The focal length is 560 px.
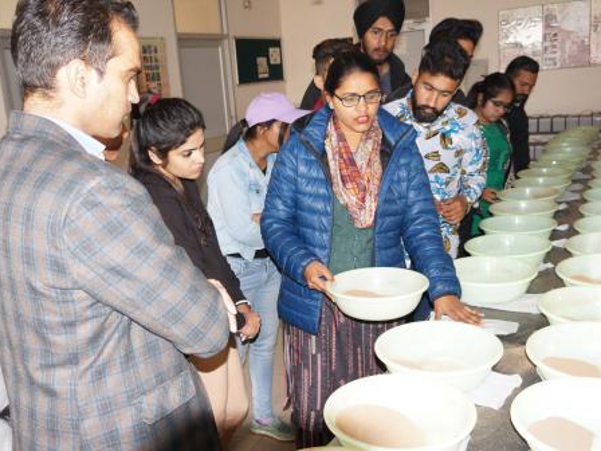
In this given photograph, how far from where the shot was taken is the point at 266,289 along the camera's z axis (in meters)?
2.14

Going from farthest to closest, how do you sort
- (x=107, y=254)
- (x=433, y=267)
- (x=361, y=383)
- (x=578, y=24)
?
1. (x=578, y=24)
2. (x=433, y=267)
3. (x=361, y=383)
4. (x=107, y=254)

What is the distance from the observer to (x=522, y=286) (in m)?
1.35

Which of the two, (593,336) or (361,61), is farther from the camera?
(361,61)

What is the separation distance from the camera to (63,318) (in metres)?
0.79

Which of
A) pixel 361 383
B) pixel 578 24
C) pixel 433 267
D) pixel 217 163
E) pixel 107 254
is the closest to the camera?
pixel 107 254

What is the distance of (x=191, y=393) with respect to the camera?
3.17 feet

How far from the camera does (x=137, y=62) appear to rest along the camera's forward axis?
32.4 inches

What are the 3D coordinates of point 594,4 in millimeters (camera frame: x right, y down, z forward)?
(2567, -1930, 5062)

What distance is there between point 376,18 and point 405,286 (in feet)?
4.67

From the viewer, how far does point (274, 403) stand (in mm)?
2476

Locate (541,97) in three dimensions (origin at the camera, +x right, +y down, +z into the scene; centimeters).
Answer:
(224, -119, 537)

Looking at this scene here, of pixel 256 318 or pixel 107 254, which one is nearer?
pixel 107 254

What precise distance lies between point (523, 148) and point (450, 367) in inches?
111

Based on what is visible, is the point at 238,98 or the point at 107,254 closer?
the point at 107,254

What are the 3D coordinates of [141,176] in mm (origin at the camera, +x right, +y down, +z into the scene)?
(-431, -133, 1491)

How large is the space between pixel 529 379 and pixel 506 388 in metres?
0.07

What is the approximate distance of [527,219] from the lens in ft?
6.20

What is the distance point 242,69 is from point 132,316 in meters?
4.74

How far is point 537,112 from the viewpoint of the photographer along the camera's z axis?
17.7 ft

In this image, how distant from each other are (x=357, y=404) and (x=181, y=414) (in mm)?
305

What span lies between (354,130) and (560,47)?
4486 mm

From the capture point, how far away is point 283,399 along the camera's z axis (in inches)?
99.3
